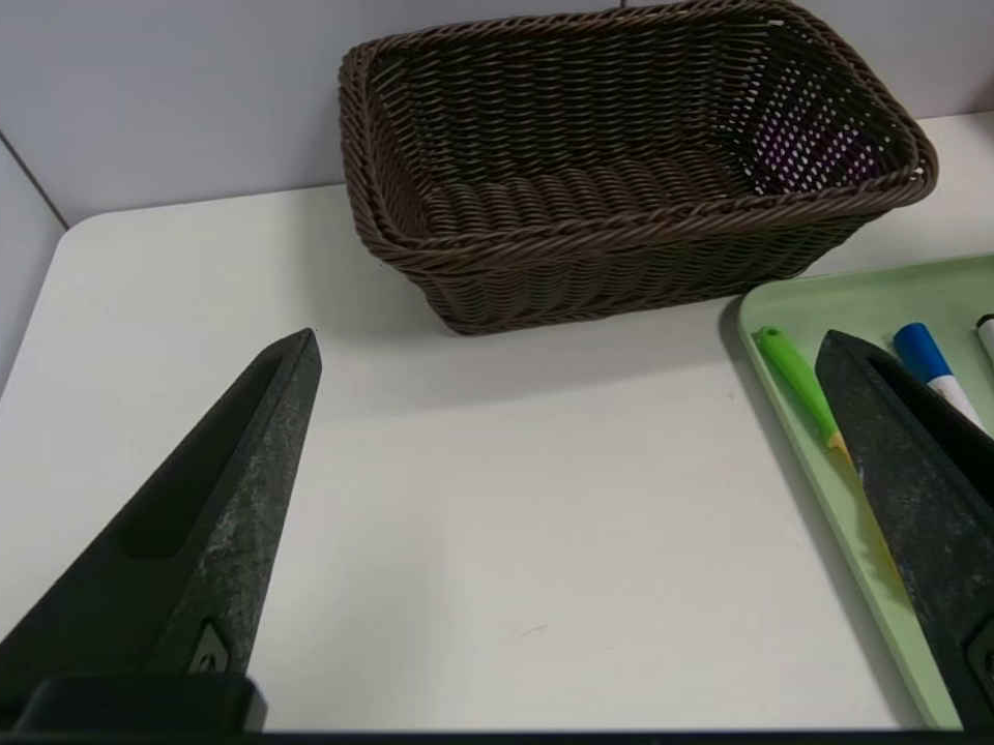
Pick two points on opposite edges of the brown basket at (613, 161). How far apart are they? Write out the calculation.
Physical size: about 29.4 cm
Edge pixels: (349, 195), (909, 118)
Size in the image = sqrt((909 - 349)^2 + (195 - 118)^2) = 565 px
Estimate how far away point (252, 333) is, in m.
0.410
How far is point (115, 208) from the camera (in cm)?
48.4
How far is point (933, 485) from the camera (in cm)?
8.6
